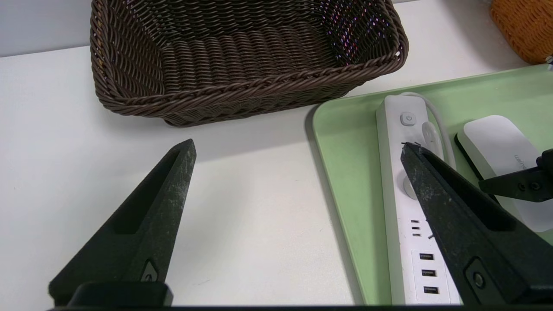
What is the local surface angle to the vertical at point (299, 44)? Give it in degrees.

90

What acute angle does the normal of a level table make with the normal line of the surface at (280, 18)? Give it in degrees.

73

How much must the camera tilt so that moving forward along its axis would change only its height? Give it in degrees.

24

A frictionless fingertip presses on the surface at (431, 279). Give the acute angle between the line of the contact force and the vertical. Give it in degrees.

1

